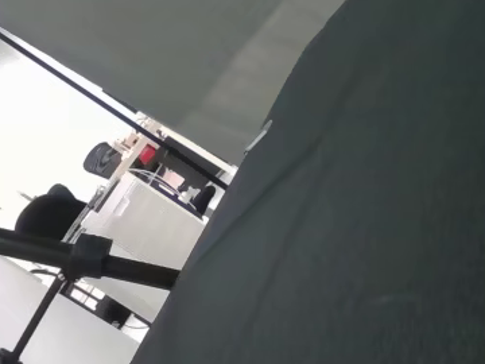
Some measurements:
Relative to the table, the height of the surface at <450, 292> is 0 cm.
